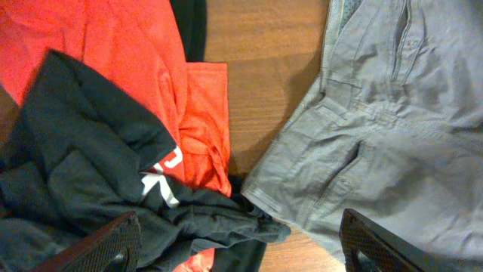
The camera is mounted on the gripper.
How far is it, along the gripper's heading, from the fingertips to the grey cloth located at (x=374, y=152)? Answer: roughly 24.0 centimeters
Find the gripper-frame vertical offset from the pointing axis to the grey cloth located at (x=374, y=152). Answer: 10.6 centimeters down
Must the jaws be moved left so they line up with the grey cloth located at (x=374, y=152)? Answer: no
